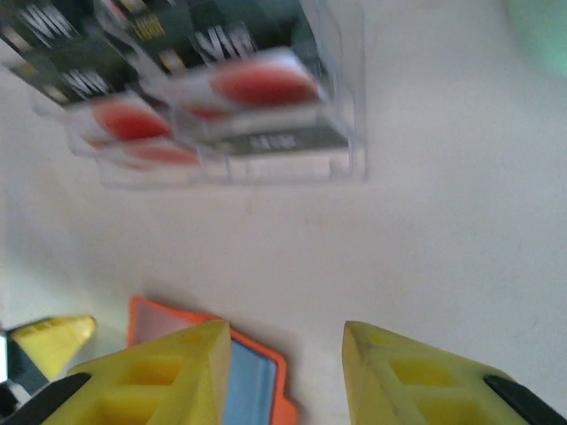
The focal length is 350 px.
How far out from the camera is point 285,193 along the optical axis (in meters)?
0.233

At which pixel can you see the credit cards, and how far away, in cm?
[257,85], 16.9 cm

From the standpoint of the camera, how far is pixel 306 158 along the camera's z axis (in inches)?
8.76

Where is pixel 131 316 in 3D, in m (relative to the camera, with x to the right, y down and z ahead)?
(-0.132, 0.091, 0.304)

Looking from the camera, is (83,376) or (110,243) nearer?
(83,376)

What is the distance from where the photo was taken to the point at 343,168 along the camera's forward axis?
21.3cm

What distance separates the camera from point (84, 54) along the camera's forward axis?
0.181 meters

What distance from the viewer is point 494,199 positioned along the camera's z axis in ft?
0.587

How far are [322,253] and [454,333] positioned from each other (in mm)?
88

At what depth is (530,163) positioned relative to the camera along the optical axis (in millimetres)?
170

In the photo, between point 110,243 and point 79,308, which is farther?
point 79,308

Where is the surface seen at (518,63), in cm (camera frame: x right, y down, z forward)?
(11.6, -7.3, 16.9)

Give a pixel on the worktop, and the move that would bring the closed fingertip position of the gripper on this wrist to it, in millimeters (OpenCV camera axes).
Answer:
(443, 248), offset (88, -14, 99)

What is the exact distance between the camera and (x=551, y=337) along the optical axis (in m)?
0.174

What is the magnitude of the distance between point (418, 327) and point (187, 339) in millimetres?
165

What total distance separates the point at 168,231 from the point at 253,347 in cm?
11.4

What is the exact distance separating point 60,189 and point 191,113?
0.720 ft

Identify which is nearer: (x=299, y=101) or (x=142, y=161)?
(x=299, y=101)

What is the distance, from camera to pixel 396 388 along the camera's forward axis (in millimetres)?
60
